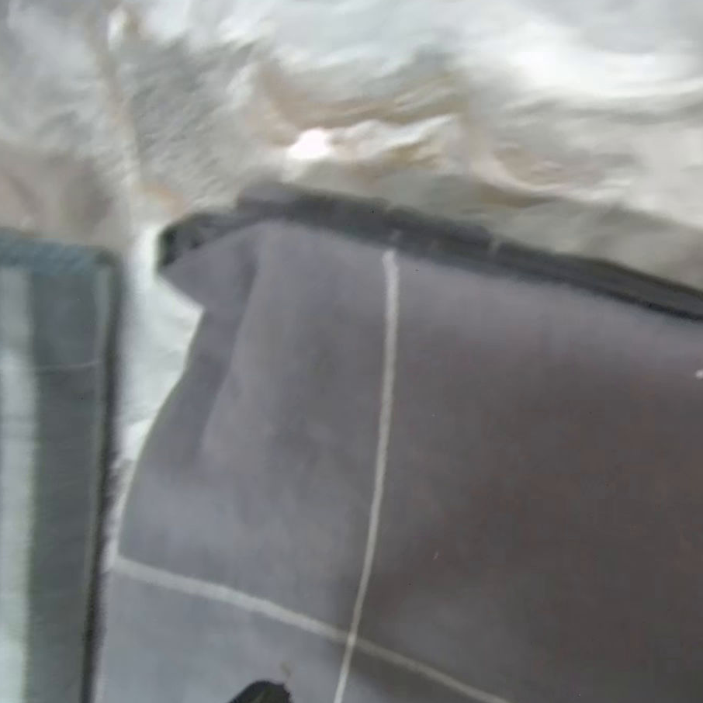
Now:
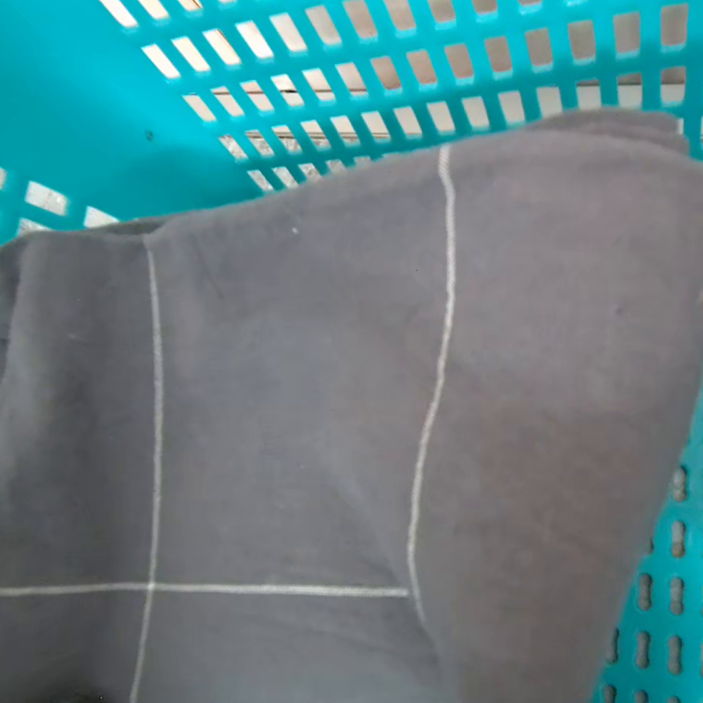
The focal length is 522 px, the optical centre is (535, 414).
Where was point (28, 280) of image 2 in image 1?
moved
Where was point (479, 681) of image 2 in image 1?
moved
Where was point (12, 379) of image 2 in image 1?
moved
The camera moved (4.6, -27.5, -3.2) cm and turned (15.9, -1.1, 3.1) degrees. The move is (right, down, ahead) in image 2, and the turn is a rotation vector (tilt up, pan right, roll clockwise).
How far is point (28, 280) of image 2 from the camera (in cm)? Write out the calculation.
Match in image 1: it moved, so can't triangulate
Estimated depth: about 10.7 cm
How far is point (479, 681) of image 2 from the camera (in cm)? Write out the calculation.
Match in image 1: it moved, so can't triangulate
Estimated depth: about 7.6 cm
